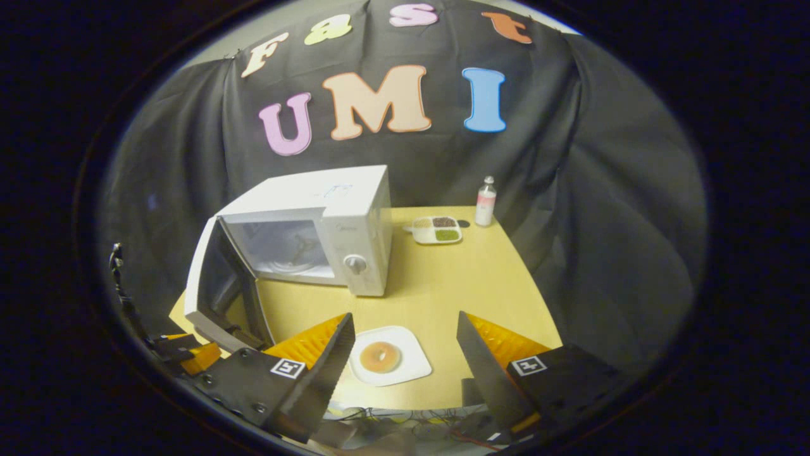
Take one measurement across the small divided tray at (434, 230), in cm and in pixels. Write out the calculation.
Actual size ~ 18.7 cm
Edge pixels: (405, 229), (460, 229)
Size in pixels = 460 - 405 = 55 px
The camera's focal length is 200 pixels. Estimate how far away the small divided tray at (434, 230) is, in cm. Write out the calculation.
Distance from the camera = focal length * actual size / size in pixels = 200 * 18.7 / 55 = 68.0 cm
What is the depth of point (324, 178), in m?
0.502
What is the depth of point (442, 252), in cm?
59.0
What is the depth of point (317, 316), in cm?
41.0
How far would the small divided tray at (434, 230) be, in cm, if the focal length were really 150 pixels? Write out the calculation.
Distance from the camera = focal length * actual size / size in pixels = 150 * 18.7 / 55 = 51.0 cm
